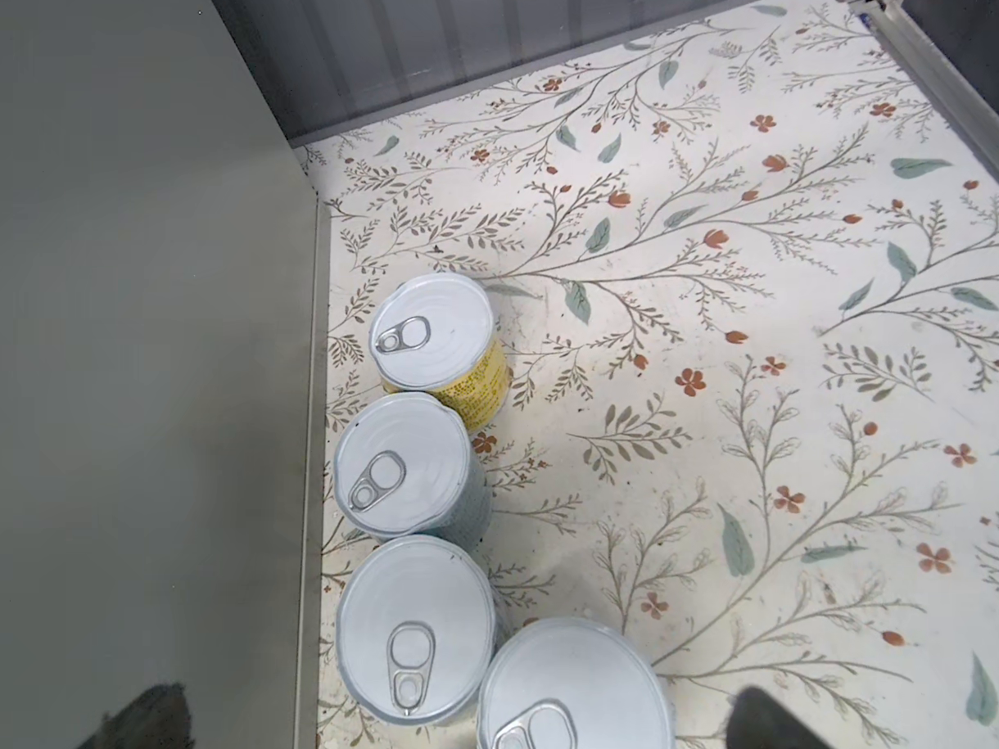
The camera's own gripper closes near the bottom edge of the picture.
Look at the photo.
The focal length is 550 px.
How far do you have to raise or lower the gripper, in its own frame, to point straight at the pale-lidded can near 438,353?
down by 2.8 centimetres
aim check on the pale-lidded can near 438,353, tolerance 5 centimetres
yes
